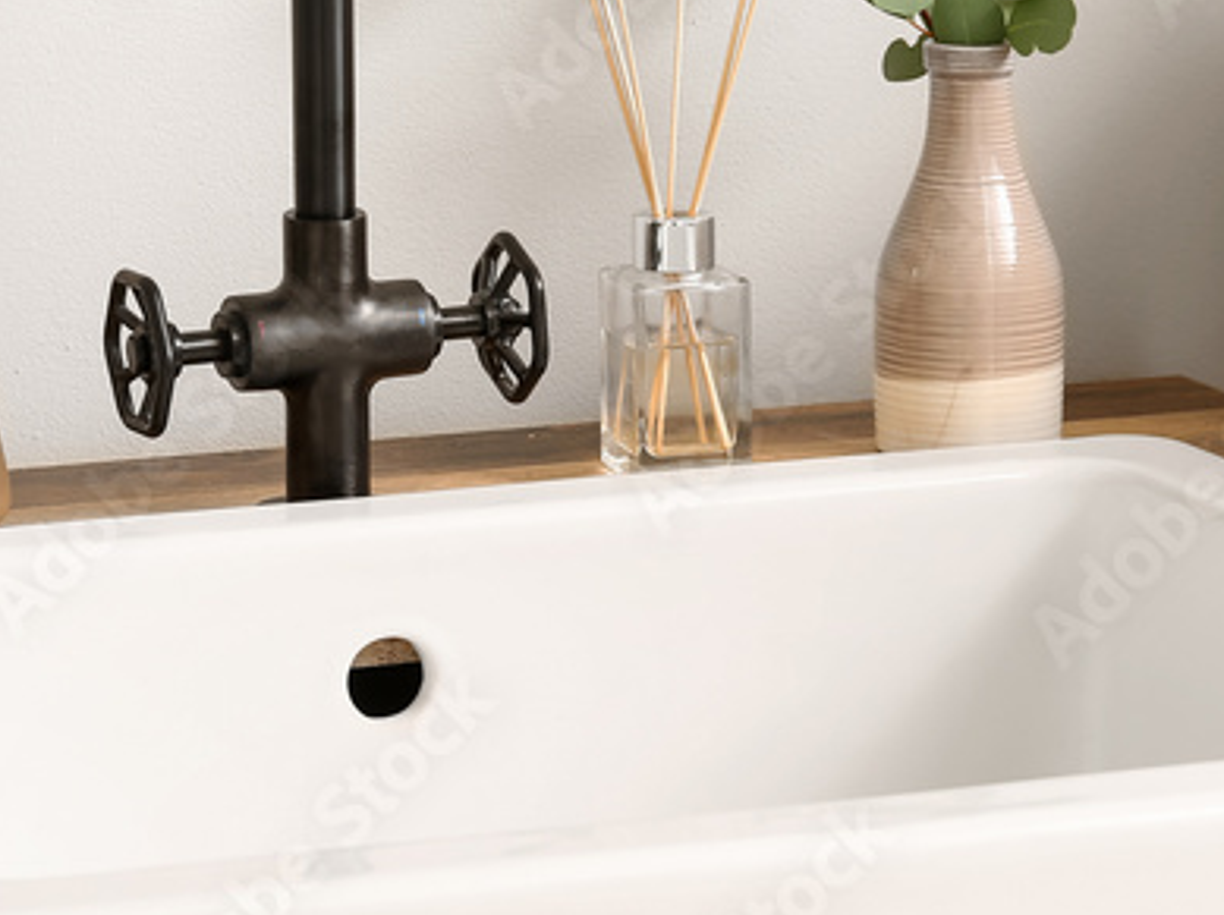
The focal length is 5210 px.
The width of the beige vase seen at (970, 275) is 0.07 m.
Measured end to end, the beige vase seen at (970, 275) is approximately 0.15 m.
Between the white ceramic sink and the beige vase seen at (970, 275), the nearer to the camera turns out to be the white ceramic sink.
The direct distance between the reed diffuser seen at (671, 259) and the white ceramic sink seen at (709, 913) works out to 0.50 m.
